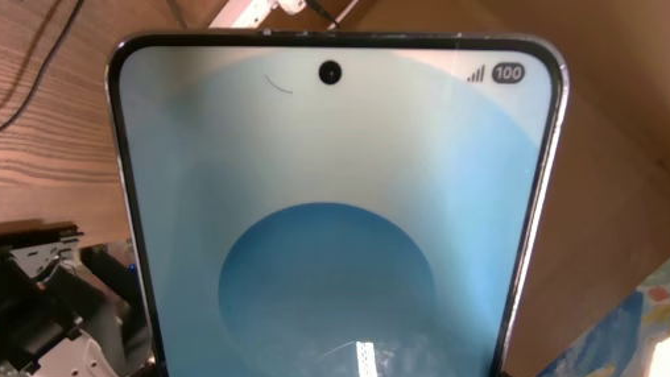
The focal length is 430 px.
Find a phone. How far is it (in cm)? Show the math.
Position in the image: (338, 156)
Endpoints: (137, 253), (529, 253)
Apparent span = 529 - 137 = 392 px
Actual span: about 7.2 cm
Depth = focal length * actual span / apparent span = 430 * 7.2 / 392 = 7.9 cm
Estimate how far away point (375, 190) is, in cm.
7.4
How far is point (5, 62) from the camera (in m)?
0.345
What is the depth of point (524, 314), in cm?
87.4
